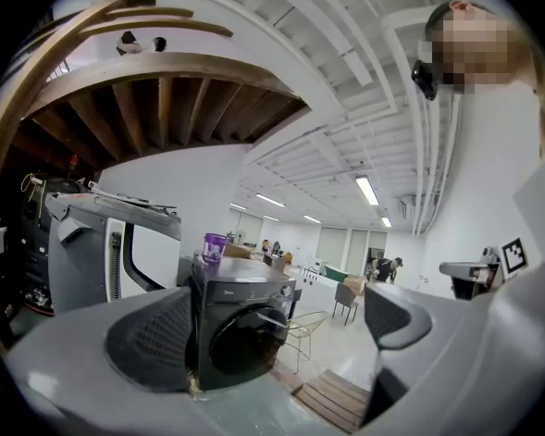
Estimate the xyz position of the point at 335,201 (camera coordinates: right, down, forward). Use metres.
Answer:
(1.853, -0.499, 3.860)

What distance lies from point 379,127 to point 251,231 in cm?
556.0

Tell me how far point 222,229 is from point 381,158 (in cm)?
262.9

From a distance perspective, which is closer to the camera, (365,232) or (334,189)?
(334,189)

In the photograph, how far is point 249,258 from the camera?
1.743 meters

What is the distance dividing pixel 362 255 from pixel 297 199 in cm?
339.3

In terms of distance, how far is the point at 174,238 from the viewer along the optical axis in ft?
2.026

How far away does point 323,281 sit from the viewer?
9.842 ft

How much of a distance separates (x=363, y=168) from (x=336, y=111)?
1242 mm

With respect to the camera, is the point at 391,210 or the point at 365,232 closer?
the point at 391,210

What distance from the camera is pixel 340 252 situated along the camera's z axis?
5.189 meters

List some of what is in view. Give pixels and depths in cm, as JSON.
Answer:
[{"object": "washing machine", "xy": [239, 324], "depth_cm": 65.6}]

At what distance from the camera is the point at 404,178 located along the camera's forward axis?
1.814m

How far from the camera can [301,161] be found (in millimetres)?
2464

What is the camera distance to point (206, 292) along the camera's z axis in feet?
1.777

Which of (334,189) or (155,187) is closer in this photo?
(155,187)

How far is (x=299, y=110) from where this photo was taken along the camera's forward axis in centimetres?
131.7

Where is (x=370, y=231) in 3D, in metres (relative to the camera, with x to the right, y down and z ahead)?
(3.962, 0.559, 4.874)
